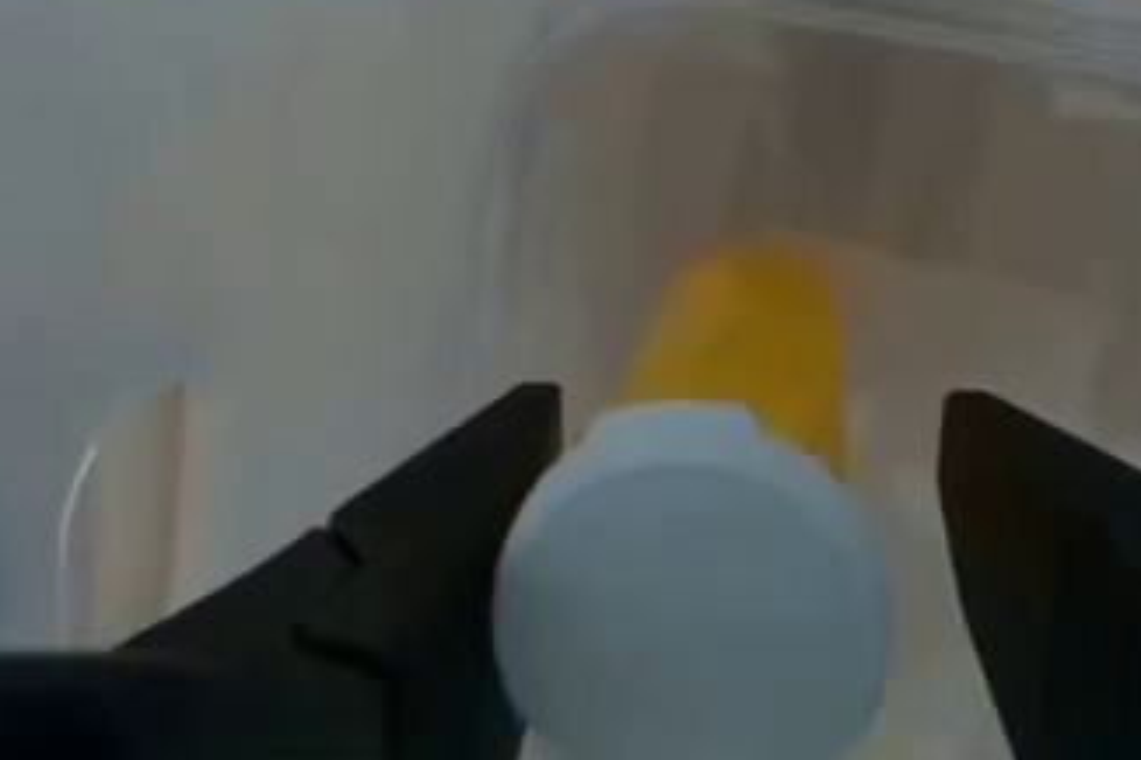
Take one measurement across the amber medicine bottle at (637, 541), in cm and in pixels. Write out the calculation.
True span: about 2.2 cm
Edges: (499, 565), (854, 504)
Span in the image = sqrt((854 - 499)^2 + (565 - 504)^2) = 360 px
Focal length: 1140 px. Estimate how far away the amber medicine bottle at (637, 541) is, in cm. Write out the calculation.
Depth = focal length * true span / span in the image = 1140 * 2.2 / 360 = 7.0 cm
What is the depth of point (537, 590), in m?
0.070
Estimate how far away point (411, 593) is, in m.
0.067
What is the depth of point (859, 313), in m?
0.134
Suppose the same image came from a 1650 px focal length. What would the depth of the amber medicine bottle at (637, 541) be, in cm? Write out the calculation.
Depth = focal length * true span / span in the image = 1650 * 2.2 / 360 = 10.1 cm
